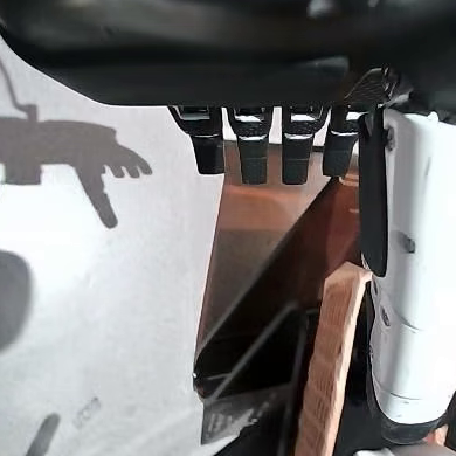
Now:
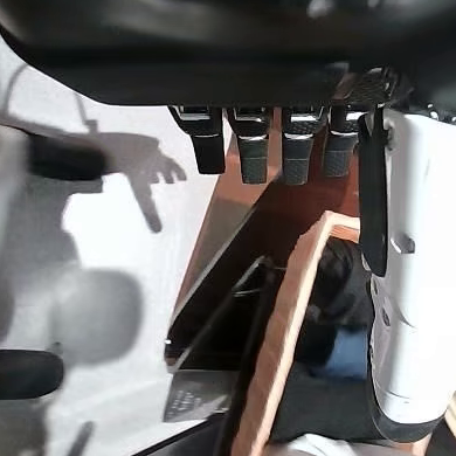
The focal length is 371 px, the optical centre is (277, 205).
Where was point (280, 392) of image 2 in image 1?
[335, 427]
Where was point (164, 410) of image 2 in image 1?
[201, 435]
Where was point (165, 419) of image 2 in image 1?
[203, 442]
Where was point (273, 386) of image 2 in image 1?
[328, 424]
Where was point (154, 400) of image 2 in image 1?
[191, 428]
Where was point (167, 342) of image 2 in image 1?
[195, 375]
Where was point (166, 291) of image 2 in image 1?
[187, 329]
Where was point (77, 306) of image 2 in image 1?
[108, 361]
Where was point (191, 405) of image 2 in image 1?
[224, 424]
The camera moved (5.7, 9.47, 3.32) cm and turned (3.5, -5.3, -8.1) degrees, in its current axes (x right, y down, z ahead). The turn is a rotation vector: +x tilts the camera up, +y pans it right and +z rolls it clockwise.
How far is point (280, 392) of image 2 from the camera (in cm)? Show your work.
Match in image 1: (335, 427)
Lens distortion: small
With the camera's turn undone = (335, 427) rotated by (-3.5, 5.3, 8.1) degrees = (338, 472)
Disparity in y = 472 − 392 = 80 px
Pixels from centre = 472 − 205 = 267 px
Depth = (focal length × move down − pixels from centre × move ahead) / disparity = (371 × 9.47 − 267 × 3.32) / 80 = (3513.37 − 886.44) / 80 = 2626.93 / 80 = 32.8 cm
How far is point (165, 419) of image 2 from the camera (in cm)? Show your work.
Match in image 1: (203, 442)
Lens distortion: small
With the camera's turn undone = (203, 442) rotated by (-3.5, 5.3, 8.1) degrees = (201, 459)
Disparity in y = 459 − 419 = 40 px
Pixels from centre = 459 − 205 = 254 px
Depth = (focal length × move down − pixels from centre × move ahead) / disparity = (371 × 9.47 − 254 × 3.32) / 40 = (3513.37 − 843.28) / 40 = 2670.09 / 40 = 66.8 cm
